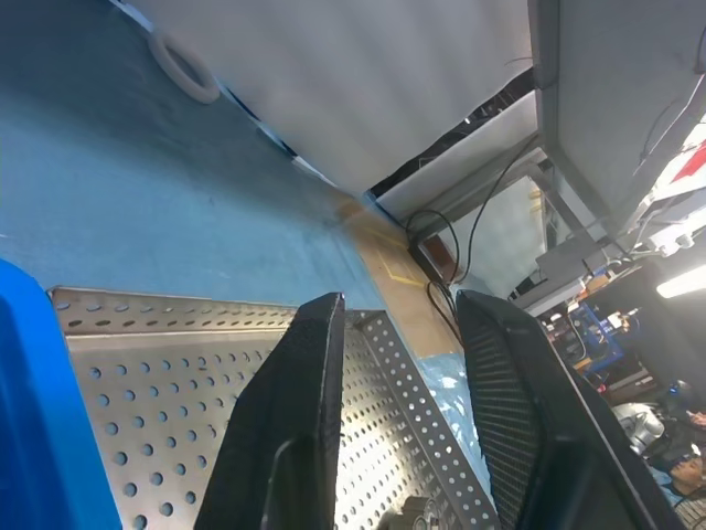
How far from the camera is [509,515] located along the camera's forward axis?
0.067m

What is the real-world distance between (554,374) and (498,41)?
0.741 m

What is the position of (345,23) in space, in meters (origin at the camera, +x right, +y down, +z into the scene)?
(-0.010, -0.310, 0.550)

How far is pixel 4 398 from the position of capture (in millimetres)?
128

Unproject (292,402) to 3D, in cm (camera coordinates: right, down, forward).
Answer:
(-0.9, 2.0, 6.4)

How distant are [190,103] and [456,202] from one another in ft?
2.561

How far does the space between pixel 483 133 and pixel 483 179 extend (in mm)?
150

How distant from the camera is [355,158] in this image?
0.781 m

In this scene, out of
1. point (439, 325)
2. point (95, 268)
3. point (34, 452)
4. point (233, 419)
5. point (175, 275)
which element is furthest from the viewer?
point (439, 325)

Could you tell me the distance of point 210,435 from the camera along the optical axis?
243 millimetres

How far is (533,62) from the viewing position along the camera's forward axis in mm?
723

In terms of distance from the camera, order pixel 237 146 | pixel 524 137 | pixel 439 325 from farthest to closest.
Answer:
pixel 524 137, pixel 439 325, pixel 237 146

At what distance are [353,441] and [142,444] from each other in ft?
0.648

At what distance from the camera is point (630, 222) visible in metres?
0.840

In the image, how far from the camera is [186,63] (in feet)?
1.676

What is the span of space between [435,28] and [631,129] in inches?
12.27

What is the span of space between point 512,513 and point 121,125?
1.237 ft

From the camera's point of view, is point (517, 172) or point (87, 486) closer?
point (87, 486)

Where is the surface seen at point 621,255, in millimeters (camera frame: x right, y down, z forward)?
(587, -23, 944)

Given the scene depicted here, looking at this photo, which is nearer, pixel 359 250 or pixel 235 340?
pixel 235 340

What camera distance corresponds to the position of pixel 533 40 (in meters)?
0.673

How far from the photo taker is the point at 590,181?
35.63 inches
